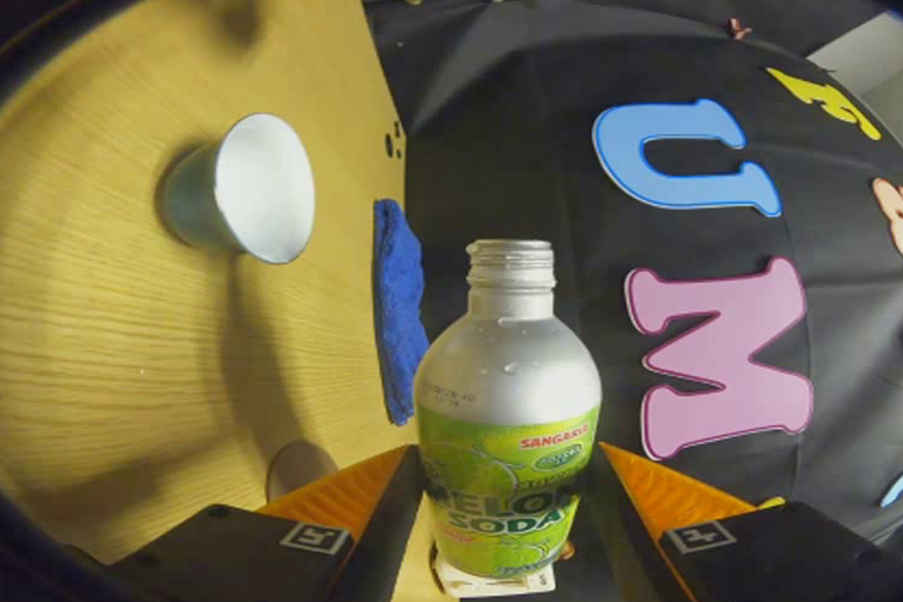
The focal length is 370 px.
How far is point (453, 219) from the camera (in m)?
0.589
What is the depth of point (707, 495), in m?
0.091
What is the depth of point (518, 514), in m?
0.113
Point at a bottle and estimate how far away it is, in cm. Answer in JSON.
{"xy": [504, 375], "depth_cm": 10.5}
